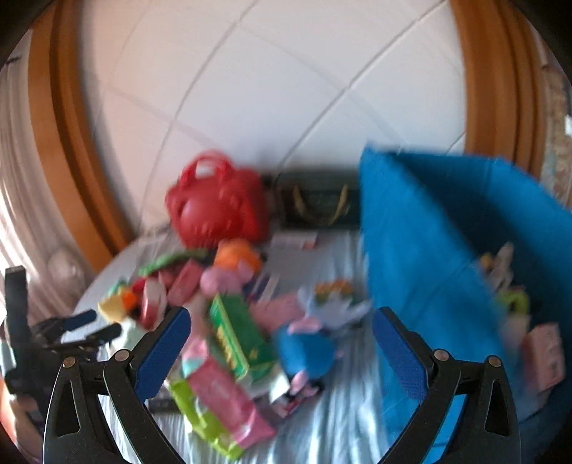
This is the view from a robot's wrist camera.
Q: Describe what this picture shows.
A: Two dark gripper fingers point toward a pile of colourful soft toys and other items on a pale surface, with a red bag behind them and a blue bin on the right.
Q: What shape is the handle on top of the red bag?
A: A curved loop or arch
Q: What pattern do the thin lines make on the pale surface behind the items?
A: Large diamonds or crossing diagonals
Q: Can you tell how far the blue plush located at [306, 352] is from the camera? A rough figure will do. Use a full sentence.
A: Seen from the camera, the blue plush located at [306, 352] lies at a depth of 30 centimeters.
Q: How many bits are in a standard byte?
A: Eight
